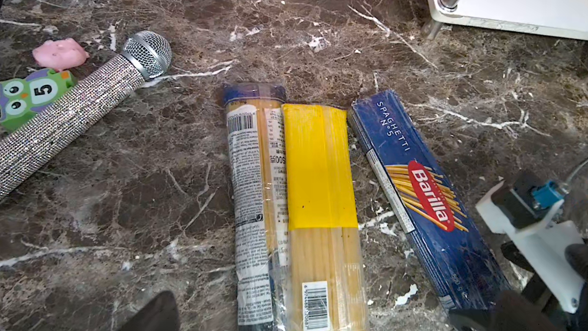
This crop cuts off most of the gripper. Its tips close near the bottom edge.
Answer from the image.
**What is the lateral distance, with direction, from the gripper tips to the glittery microphone at pixel (0,170)?**
Left: 304mm.

**Relative to my gripper, is the Barilla box at pixel (433,213) on the left or the right?**
Right.

**Is the owl toy at pixel (29,94) right of the gripper or left of it?**
Left.

**Tell me how much farther the gripper must advance to line up with the owl toy at pixel (29,94).**
~266mm.

